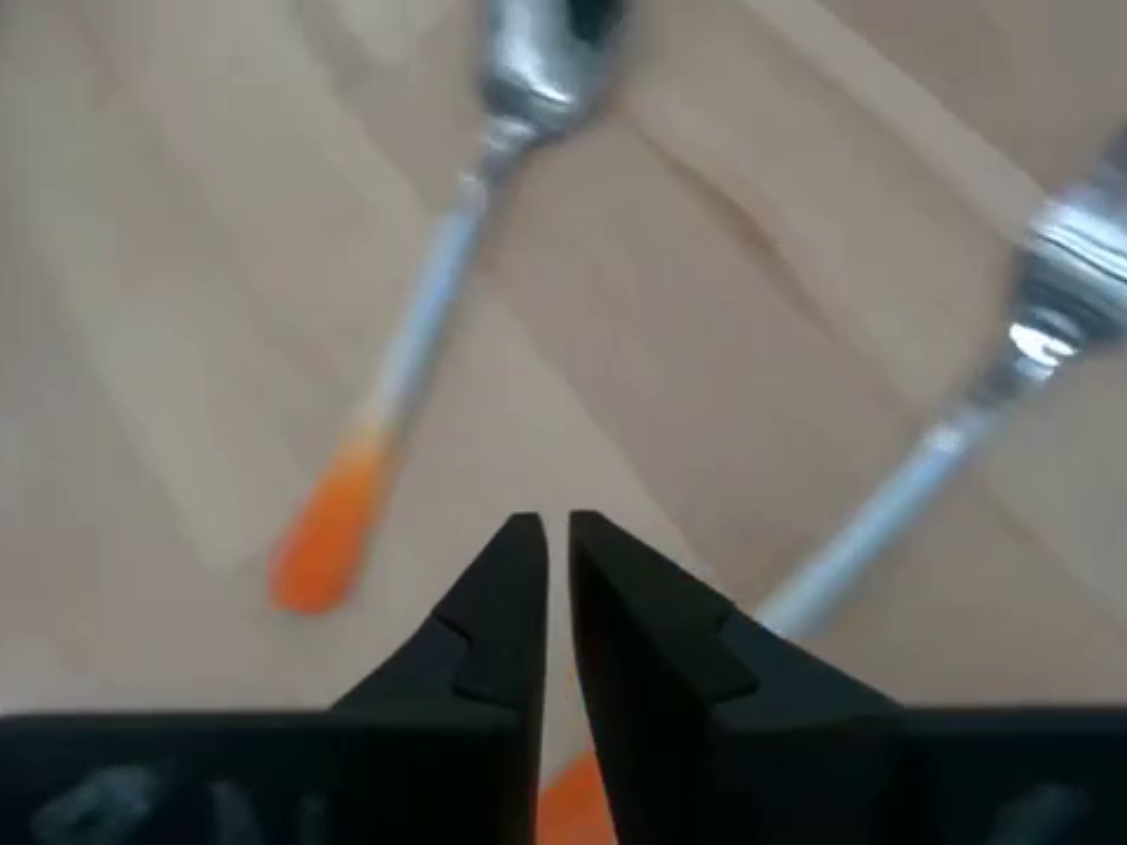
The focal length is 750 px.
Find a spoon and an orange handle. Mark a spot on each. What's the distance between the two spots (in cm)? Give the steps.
Spoon: pixel (550, 36), depth ≈ 15.8 cm
Orange handle: pixel (315, 564), depth ≈ 15.6 cm
Gap in the image plane ≈ 12.1 cm
Depth gap = 15.8 - 15.6 = 0.2 cm
Total distance = √(gap in the image plane² + depth gap²) = √(12.1² + 0.2²) = 12.1 cm
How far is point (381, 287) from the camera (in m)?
0.165
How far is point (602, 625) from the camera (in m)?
0.086
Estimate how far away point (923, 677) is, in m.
0.120
